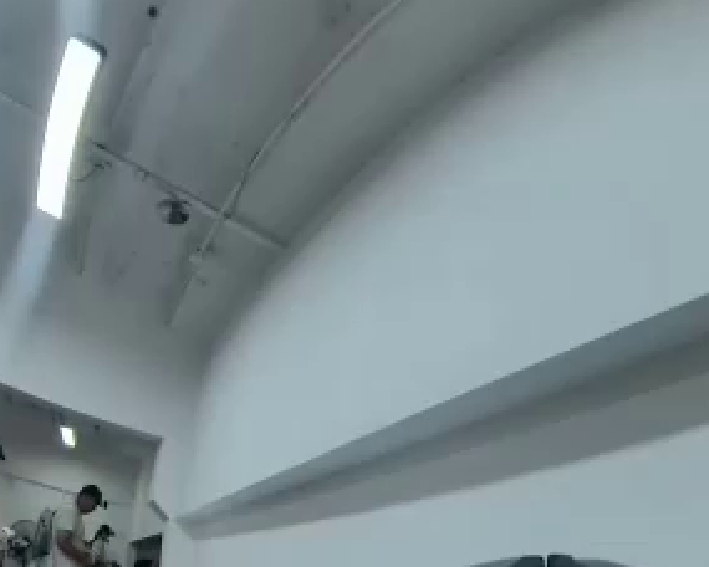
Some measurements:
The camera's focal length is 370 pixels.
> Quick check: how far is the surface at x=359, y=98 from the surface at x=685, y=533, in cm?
Approx. 213.6 centimeters
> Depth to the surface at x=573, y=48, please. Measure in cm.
Approx. 110.4 centimeters
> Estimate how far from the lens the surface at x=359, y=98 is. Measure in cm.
Approx. 195.1 centimeters
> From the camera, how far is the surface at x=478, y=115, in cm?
Approx. 135.1 centimeters
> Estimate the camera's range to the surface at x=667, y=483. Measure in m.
Approx. 0.396 meters
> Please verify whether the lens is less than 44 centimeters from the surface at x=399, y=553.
No
